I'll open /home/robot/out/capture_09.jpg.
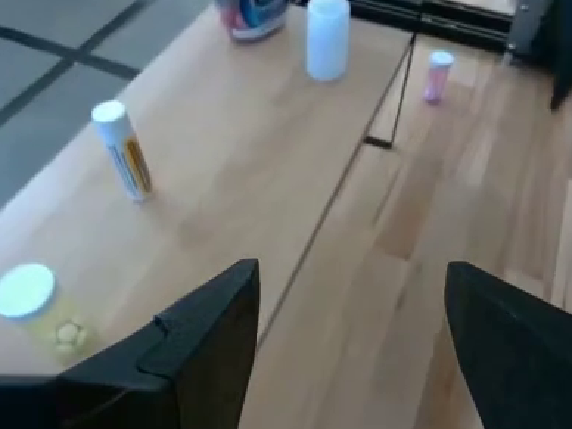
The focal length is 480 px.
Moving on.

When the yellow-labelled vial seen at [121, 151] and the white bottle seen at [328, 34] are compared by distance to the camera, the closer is the yellow-labelled vial.
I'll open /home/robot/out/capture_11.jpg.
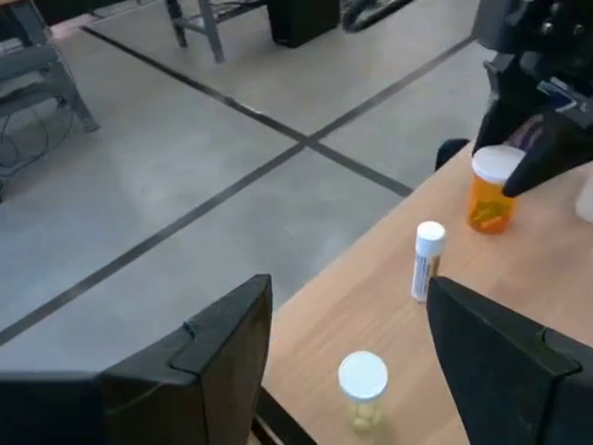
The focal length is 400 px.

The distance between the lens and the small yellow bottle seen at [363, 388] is twenty-one centimetres.
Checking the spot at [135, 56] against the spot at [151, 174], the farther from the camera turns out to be the spot at [135, 56].
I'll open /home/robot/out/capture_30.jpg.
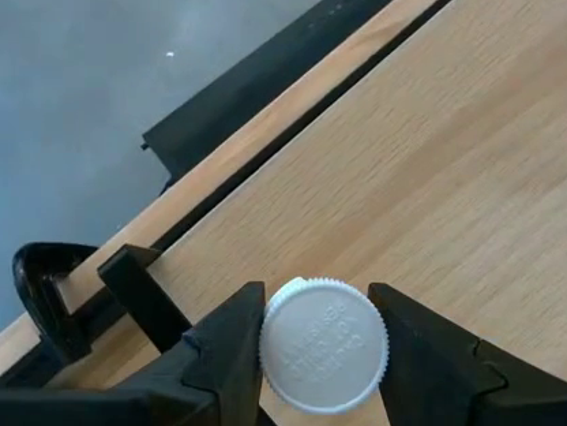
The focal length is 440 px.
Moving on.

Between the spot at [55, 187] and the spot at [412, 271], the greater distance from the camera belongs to the spot at [55, 187].
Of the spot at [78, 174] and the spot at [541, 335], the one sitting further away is the spot at [78, 174].
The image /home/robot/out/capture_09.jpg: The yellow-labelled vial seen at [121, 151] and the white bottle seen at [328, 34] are eighteen centimetres apart.
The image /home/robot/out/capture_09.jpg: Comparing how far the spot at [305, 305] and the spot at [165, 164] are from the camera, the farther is the spot at [305, 305].
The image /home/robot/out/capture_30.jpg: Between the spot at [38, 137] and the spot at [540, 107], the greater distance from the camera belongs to the spot at [38, 137].
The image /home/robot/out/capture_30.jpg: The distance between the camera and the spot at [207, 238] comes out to fifteen centimetres.
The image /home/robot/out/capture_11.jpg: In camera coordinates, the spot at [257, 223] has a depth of one hundred eighty-two centimetres.
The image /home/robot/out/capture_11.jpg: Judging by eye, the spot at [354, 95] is two hundred fifty-five centimetres from the camera.
